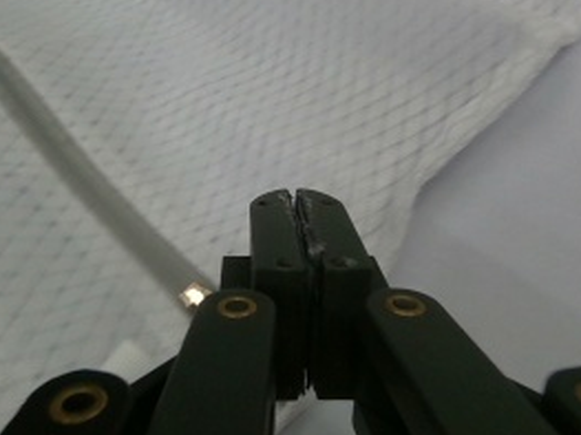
Input: Is pixel column 266, row 62 more remote from the camera than pixel column 202, row 279?
(A) No
(B) Yes
Output: B
Input: depth check: pixel column 120, row 115 vs pixel column 548, row 109, which is farther
(A) pixel column 548, row 109
(B) pixel column 120, row 115
Output: B
Input: What is the distance between the camera and pixel column 157, row 14?
(A) 105 millimeters
(B) 211 millimeters
(C) 52 millimeters
Output: B
Input: What distance separates pixel column 465, row 243 from the camera?
(A) 141 millimeters
(B) 41 millimeters
(C) 76 millimeters
Output: A
Input: What's the range from the camera to pixel column 425, row 230?
(A) 212 millimeters
(B) 312 millimeters
(C) 98 millimeters
(D) 144 millimeters
Output: D
Input: Work out how far pixel column 425, row 230 is from pixel column 157, row 14.
(A) 85 millimeters
(B) 152 millimeters
(C) 48 millimeters
(D) 27 millimeters
Output: B
